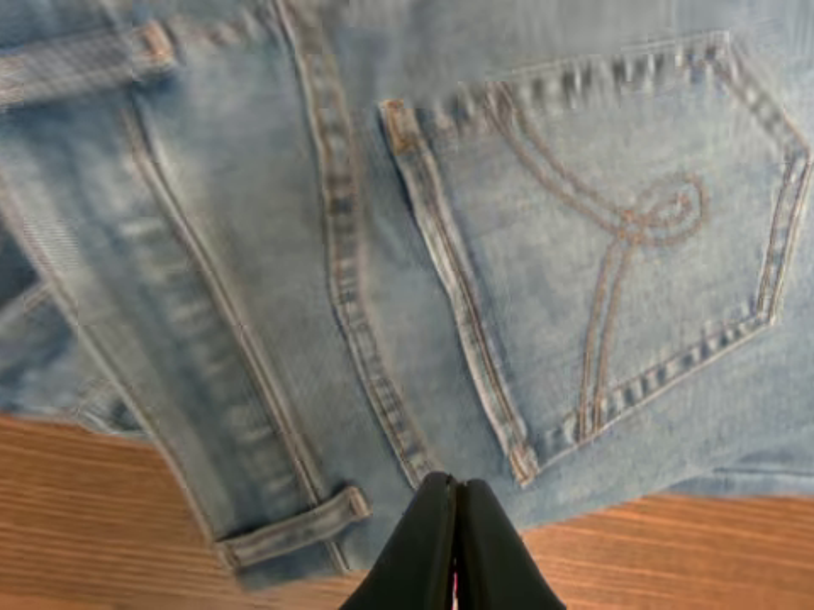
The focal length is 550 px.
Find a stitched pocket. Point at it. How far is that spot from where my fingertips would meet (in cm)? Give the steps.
Where the fingertips would meet: at (454, 502), depth ≈ 9.5 cm
Stitched pocket: at (606, 170), depth ≈ 21.6 cm
Forward = object depth − fingertip depth = 21.6 − 9.5 = 12.1 cm
Right of the fingertips ≈ 5.8 cm
Down from the fingertips ≈ -8.8 cm
Straight-line distance = √(forward² + right² + down²) = √(12.1² + 5.8² + (-8.8)²) = 16.0 cm
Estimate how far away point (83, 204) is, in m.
0.184
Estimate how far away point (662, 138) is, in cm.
21.7
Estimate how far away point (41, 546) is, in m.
0.208
